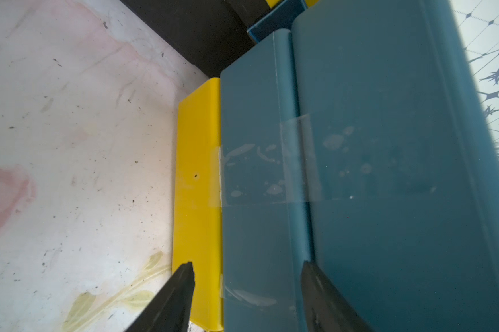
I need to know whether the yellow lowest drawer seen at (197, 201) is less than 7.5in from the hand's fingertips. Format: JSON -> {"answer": true}
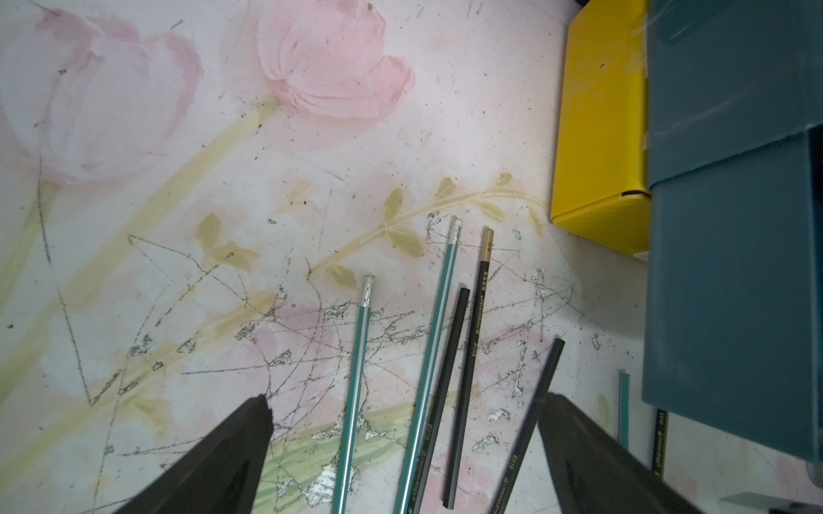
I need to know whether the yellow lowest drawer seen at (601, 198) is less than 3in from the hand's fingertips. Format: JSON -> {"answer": false}
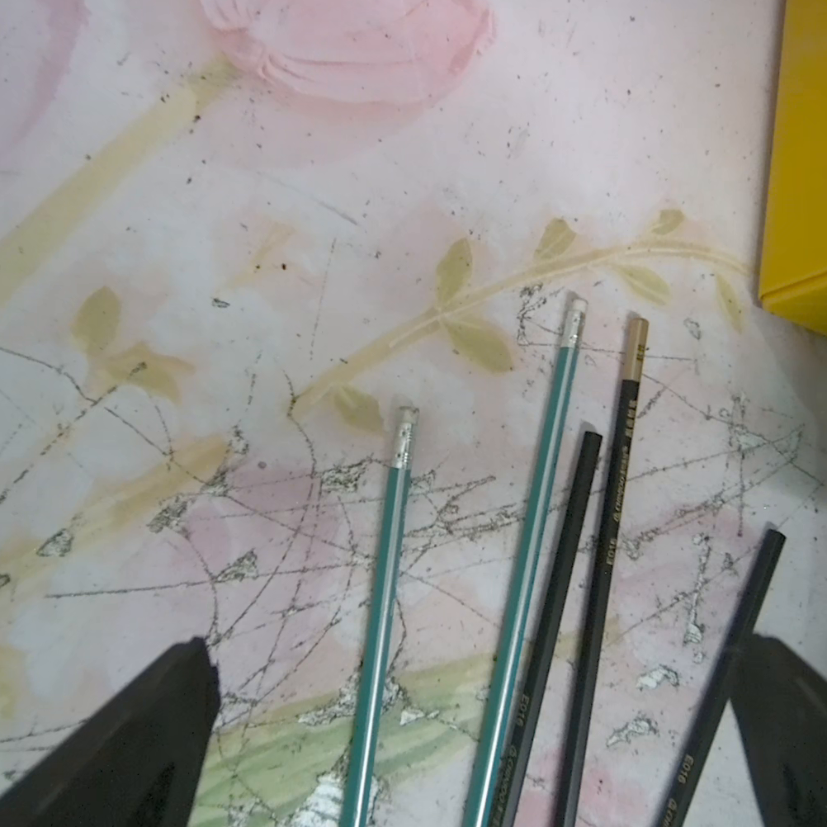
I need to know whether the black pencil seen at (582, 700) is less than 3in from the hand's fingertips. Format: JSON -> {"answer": false}
